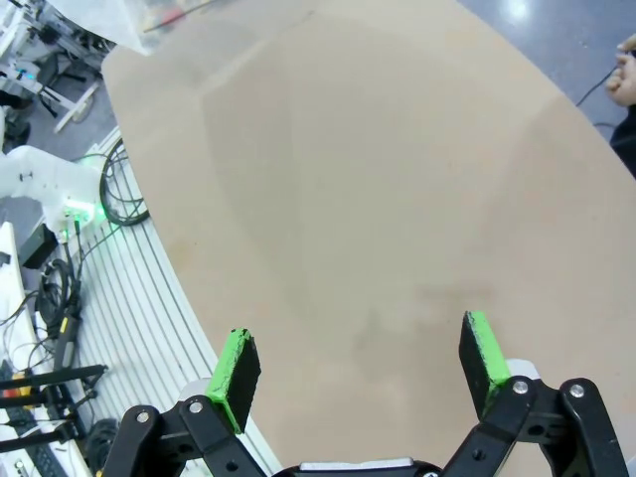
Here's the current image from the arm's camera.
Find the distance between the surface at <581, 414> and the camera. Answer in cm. 6.5 centimetres
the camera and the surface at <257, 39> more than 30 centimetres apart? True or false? true
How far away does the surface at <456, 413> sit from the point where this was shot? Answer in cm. 35.5 centimetres
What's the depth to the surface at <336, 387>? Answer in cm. 39.8 centimetres
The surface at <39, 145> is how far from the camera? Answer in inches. 76.9 inches
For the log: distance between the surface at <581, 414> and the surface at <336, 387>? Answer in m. 0.358 metres
